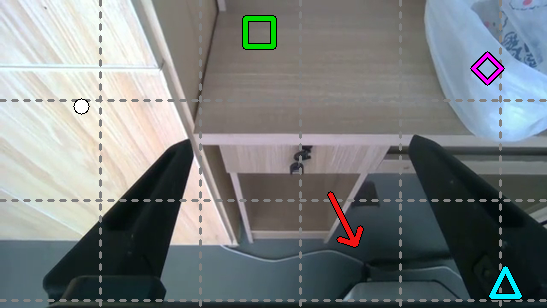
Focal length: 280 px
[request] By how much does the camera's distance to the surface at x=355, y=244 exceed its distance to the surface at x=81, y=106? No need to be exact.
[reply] 66 cm
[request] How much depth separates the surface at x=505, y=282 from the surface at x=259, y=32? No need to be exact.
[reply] 48 cm
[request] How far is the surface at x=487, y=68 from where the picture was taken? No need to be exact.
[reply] 37 cm
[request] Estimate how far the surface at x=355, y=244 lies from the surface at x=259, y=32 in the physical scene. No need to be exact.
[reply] 81 cm
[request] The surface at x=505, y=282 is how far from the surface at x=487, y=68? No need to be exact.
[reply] 40 cm
